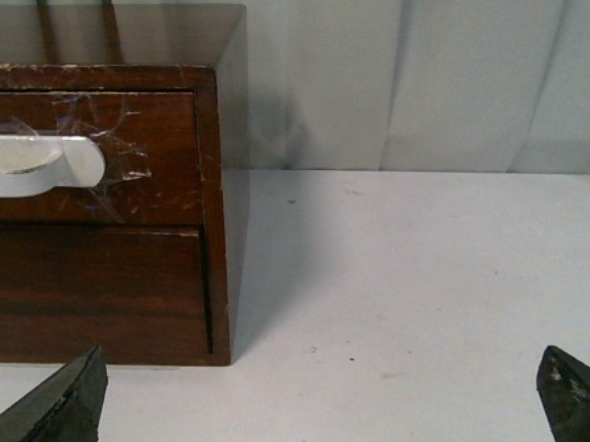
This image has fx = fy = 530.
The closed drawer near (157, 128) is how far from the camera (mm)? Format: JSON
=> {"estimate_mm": 280}
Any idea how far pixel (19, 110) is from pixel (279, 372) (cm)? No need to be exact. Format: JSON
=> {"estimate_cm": 24}
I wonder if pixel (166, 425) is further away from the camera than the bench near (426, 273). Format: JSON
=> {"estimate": false}
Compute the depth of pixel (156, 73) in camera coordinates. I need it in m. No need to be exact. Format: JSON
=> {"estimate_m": 0.27}
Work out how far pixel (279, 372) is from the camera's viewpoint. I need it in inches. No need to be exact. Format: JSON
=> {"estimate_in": 15}
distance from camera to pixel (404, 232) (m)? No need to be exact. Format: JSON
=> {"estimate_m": 0.55}
